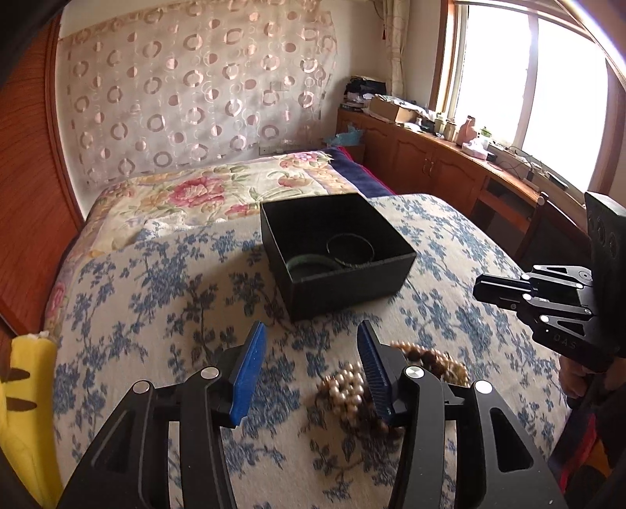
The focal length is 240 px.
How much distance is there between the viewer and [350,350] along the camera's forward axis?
0.667ft

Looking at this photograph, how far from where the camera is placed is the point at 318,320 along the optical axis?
0.740 ft

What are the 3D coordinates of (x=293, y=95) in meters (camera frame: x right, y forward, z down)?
(-0.165, 1.657, -1.446)

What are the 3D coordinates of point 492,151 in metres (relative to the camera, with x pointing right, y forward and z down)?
(1.220, 1.156, -0.780)

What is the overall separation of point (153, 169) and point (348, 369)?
6.919ft

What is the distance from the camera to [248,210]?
2.797 feet

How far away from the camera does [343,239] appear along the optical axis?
0.30m

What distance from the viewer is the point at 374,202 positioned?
15.83 inches

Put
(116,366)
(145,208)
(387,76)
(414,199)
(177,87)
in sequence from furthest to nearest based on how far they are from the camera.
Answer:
(387,76), (177,87), (145,208), (414,199), (116,366)

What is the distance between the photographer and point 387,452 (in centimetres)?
13.6

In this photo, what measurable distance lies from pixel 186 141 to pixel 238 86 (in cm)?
60.6

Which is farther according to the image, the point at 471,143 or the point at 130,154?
the point at 130,154

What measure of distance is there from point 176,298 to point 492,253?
0.48 meters

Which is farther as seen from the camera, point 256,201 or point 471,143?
point 471,143

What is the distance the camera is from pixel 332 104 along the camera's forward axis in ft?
6.09

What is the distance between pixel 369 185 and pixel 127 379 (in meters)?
1.18

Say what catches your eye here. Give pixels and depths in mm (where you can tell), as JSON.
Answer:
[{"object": "thin dark bangle", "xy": [350, 251]}, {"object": "open box", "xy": [340, 270]}, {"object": "pale green bangle", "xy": [311, 263]}, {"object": "bed", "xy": [164, 282], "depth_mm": 240}]

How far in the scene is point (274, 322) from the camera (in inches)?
8.65
